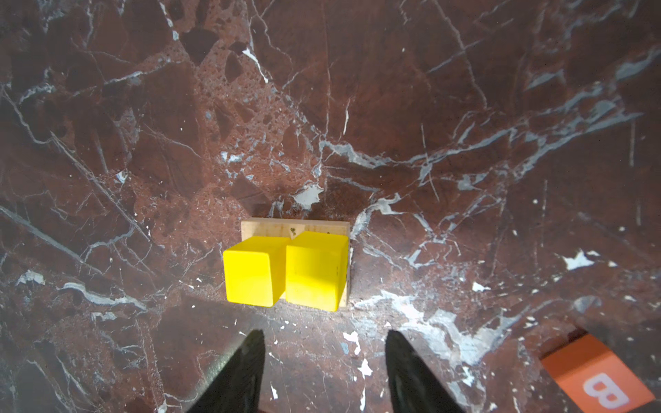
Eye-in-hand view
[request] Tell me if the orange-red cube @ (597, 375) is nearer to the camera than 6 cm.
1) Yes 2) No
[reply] 2
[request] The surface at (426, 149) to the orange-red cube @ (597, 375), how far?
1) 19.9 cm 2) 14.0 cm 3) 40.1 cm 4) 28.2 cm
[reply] 2
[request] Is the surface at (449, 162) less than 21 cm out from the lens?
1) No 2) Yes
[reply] 2
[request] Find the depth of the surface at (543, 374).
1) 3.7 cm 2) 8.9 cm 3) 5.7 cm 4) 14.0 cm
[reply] 4
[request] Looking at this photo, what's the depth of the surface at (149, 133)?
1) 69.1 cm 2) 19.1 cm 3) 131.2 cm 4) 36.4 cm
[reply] 2
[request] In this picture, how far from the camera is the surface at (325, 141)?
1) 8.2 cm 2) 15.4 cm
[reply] 2
